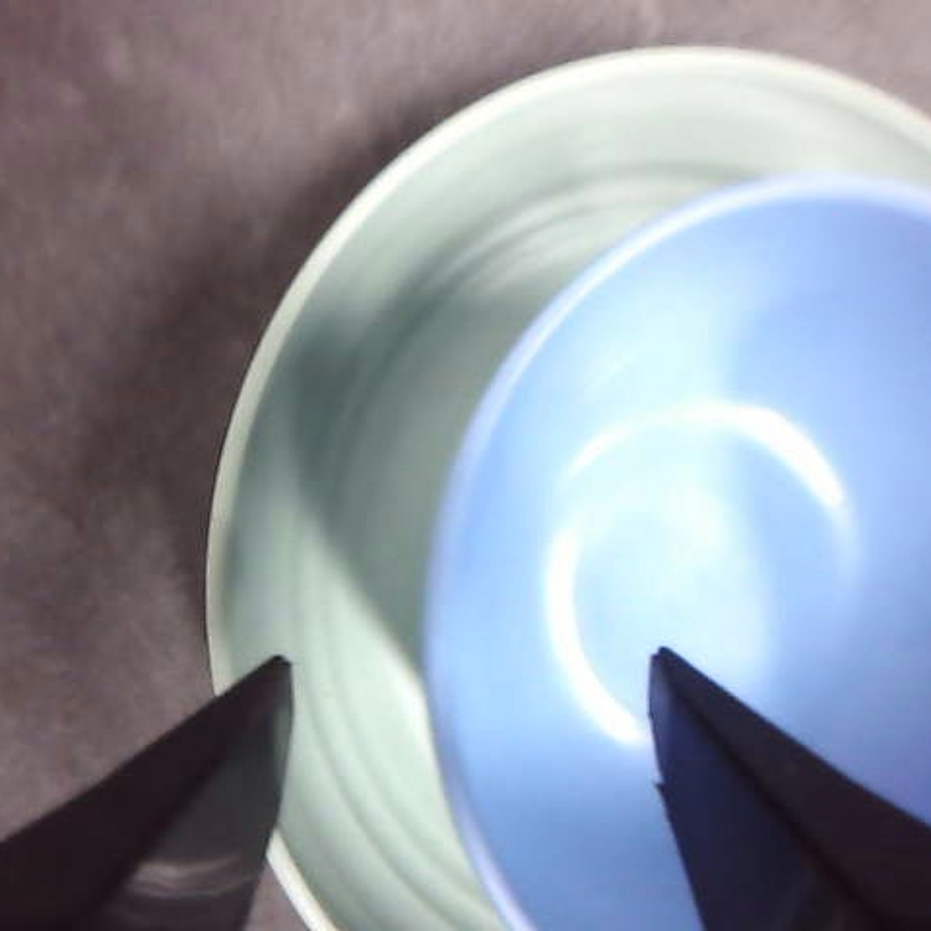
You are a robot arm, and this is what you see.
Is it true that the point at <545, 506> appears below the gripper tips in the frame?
no
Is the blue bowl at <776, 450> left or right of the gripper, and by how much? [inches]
right 2.5 inches
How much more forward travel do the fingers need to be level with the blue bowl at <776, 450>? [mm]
approx. 76 millimeters
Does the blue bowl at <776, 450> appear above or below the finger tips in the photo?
above
